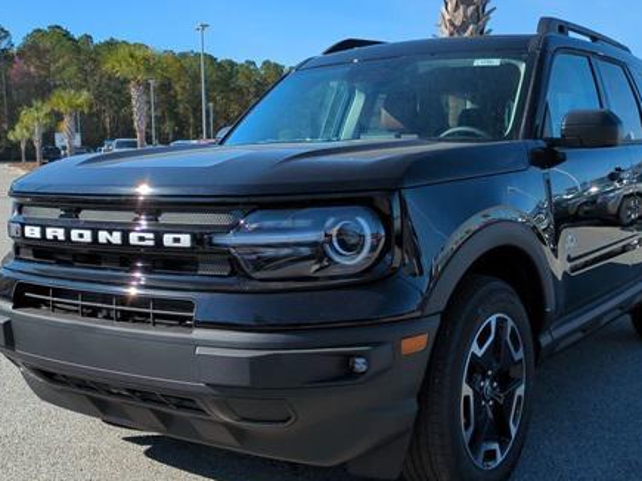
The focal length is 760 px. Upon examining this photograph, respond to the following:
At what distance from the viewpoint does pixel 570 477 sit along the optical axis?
317cm

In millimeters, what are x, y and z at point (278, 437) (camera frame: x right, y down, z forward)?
(-137, 635, 2439)

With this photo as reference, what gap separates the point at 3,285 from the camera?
119 inches

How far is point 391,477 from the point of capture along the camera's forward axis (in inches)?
101

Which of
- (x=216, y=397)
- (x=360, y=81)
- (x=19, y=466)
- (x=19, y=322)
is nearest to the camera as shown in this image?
(x=216, y=397)

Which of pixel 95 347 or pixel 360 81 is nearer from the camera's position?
pixel 95 347

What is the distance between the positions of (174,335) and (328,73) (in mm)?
2287

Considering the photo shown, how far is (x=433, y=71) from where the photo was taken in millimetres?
3780

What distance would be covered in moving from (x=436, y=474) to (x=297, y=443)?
23.1 inches

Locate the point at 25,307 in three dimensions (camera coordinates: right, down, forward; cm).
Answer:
(-111, 25, 291)

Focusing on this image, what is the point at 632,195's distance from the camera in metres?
4.37

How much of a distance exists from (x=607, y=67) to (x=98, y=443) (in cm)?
356

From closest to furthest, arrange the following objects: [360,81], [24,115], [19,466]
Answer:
[19,466] → [360,81] → [24,115]

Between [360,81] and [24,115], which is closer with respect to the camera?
[360,81]

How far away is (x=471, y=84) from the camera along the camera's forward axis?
364 centimetres

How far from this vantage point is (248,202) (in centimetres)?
243

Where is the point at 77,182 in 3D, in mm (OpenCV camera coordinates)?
(-889, -213, 2823)

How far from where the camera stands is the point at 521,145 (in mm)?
3204

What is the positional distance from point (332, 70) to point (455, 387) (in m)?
2.22

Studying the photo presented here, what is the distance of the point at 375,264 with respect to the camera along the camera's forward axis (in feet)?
7.92

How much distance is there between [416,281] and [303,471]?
4.11ft

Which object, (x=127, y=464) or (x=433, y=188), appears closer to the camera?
(x=433, y=188)

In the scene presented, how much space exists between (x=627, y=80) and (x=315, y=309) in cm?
349
